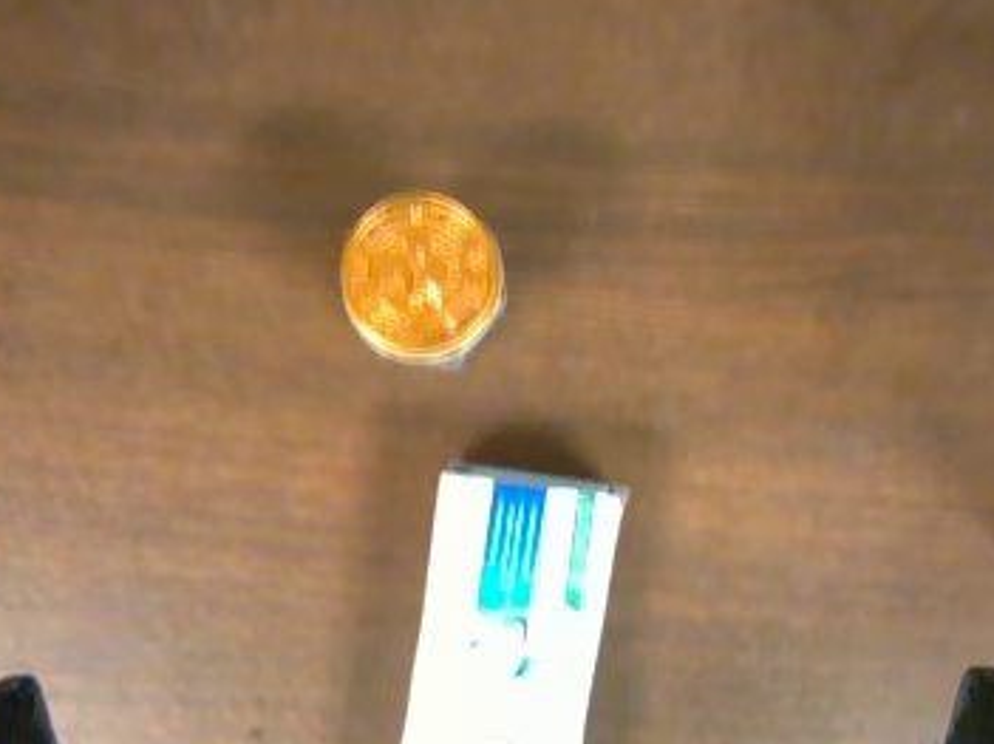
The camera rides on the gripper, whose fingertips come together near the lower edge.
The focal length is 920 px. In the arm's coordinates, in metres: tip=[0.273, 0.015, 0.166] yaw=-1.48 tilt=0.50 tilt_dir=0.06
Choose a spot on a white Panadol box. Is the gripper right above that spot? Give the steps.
White Panadol box: pixel (522, 524)
Spot straight below the gripper: (497, 553)
Gap right in the picture ≈ 0.007 m
Gap up in the picture ≈ 0.007 m
Picture right, in the arm's axes = (cos(yaw), sin(yaw)) = (cos(-1.48), sin(-1.48)) = (0.091, -0.996)
Picture up, in the arm's axes = (-sin(yaw), cos(yaw)) = (0.996, 0.091)
Move = gap right × picture right + gap up × picture up = 0.007 × (0.091, -0.996) + 0.007 × (0.996, 0.091) = (0.008, -0.006) m
Goal = tip + move = (0.273, 0.015) + (0.008, -0.006) = (0.281, 0.009) m
Distance to move = √(0.008² + (-0.006)²) = 0.010 m
Lined up (within 0.02 m)? 0.010 < 0.02, so yes
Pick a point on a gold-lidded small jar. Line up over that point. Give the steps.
Gold-lidded small jar: pixel (423, 253)
Spot straight below the gripper: (497, 553)
Gap right in the picture ≈ -0.019 m
Gap up in the picture ≈ 0.075 m
Picture right, in the arm's axes = (cos(yaw), sin(yaw)) = (cos(-1.48), sin(-1.48)) = (0.091, -0.996)
Picture up, in the arm's axes = (-sin(yaw), cos(yaw)) = (0.996, 0.091)
Move = gap right × picture right + gap up × picture up = -0.019 × (0.091, -0.996) + 0.075 × (0.996, 0.091) = (0.073, 0.026) m
Goal = tip + move = (0.273, 0.015) + (0.073, 0.026) = (0.346, 0.041) m
Distance to move = √(0.073² + 0.026²) = 0.077 m
Lined up to begin with (within 0.02 m)? 0.077 ≥ 0.02, so no
